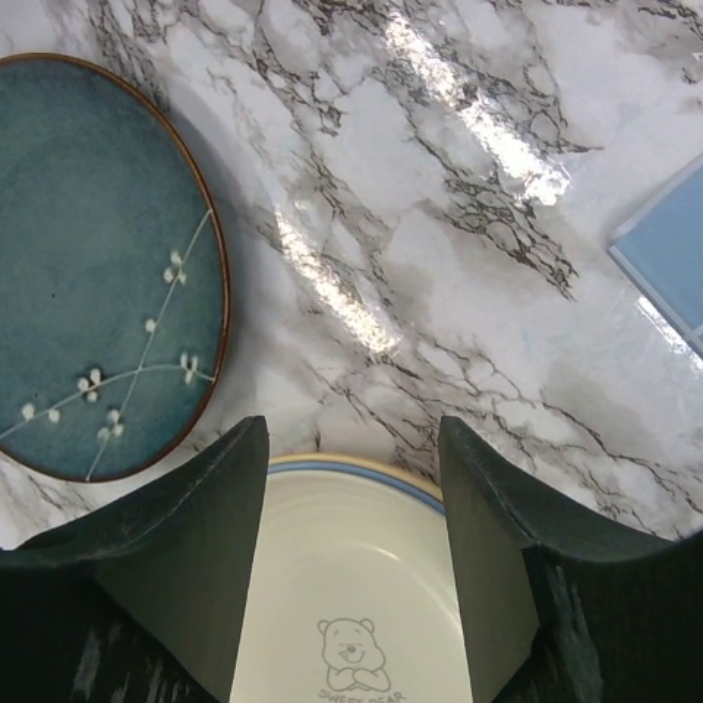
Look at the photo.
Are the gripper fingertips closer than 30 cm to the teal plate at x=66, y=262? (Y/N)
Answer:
Y.
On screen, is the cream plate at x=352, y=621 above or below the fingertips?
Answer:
Below.
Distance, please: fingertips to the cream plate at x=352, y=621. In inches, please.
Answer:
6.4 in.
